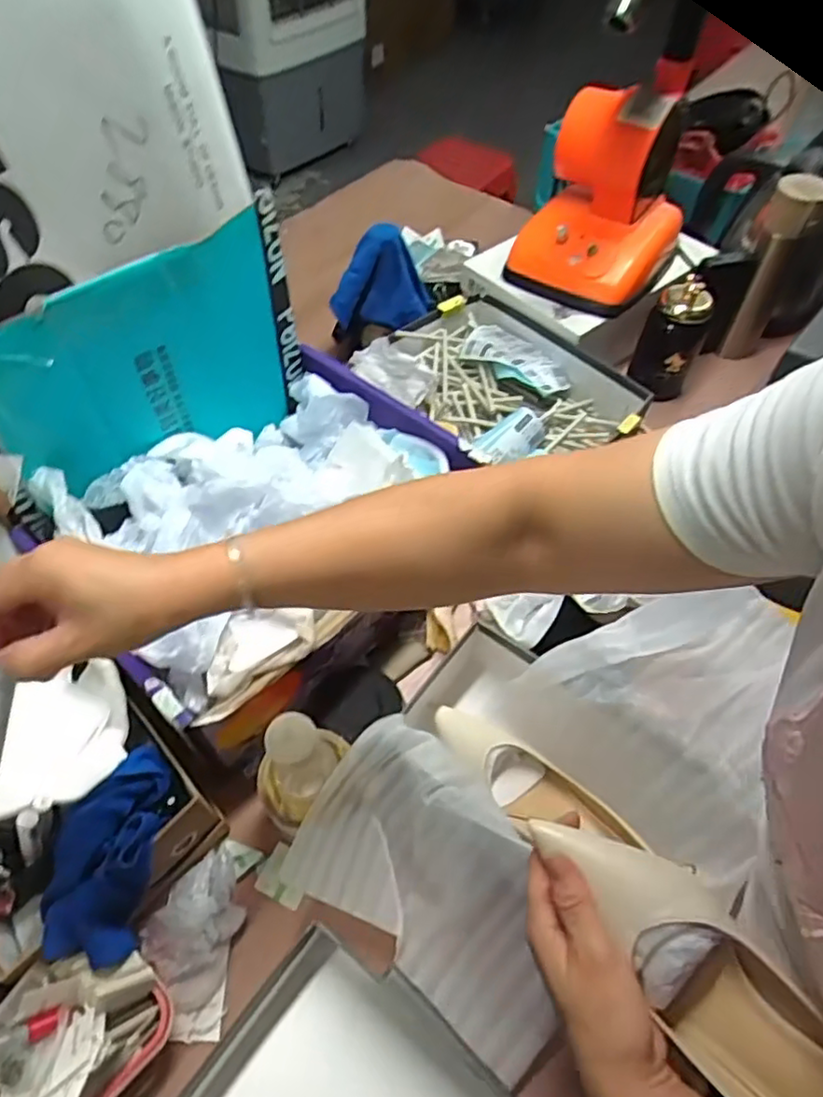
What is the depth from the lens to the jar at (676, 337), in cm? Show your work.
Opposite edges: (698, 278), (647, 390)
Actual size across the view ~ 16.5 cm
Size in pixels = sqrt((698 - 647)**2 + (390 - 278)**2) = 123 px
Focal length ~ 660 px
Depth = focal length * actual size / size in pixels = 660 * 16.5 / 123 = 88.5 cm
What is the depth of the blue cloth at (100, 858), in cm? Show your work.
Opposite edges: (151, 744), (92, 969)
Actual size across the view ~ 18.6 cm
Size in pixels = sqrt((151 - 92)**2 + (969 - 744)**2) = 233 px
Depth = focal length * actual size / size in pixels = 660 * 18.6 / 233 = 52.7 cm
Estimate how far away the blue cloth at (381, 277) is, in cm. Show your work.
Opposite edges: (390, 223), (390, 329)
Actual size across the view ~ 14.5 cm
Size in pixels = 329 - 223 = 106 px
Depth = focal length * actual size / size in pixels = 660 * 14.5 / 106 = 90.3 cm
